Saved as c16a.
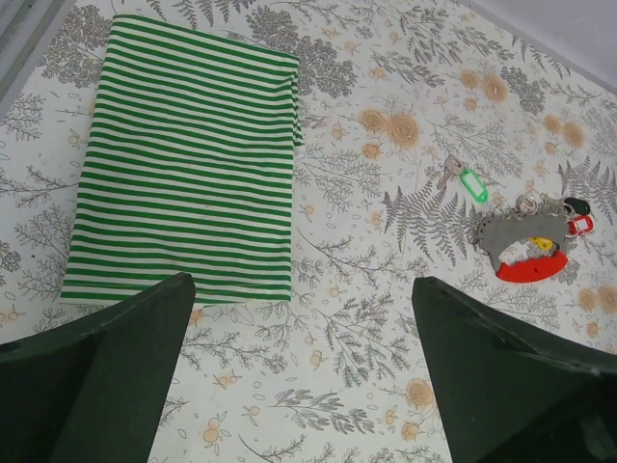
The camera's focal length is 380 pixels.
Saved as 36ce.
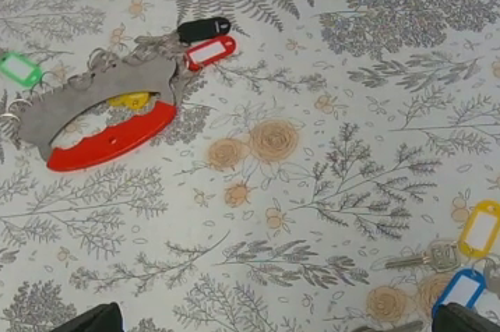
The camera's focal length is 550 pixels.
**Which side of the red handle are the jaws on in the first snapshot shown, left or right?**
left

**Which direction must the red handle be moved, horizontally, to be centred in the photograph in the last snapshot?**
right

